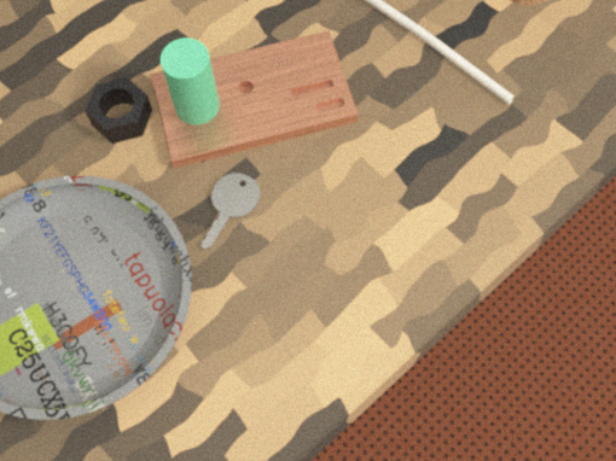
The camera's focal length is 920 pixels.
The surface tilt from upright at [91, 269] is 90°.
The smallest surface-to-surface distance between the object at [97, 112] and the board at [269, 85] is 0.004 m.
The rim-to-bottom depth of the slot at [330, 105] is 0.003 m.
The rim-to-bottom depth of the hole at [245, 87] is 0.006 m.
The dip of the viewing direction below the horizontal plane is 66°.
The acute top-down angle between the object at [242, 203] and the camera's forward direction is 12°.
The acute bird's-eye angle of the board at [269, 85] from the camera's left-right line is 16°.
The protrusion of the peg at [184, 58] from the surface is 0.050 m.
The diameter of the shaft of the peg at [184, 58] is 0.026 m.
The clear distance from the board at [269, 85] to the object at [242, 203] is 0.015 m.
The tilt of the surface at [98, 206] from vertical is 64°.
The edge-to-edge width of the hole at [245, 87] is 0.009 m.
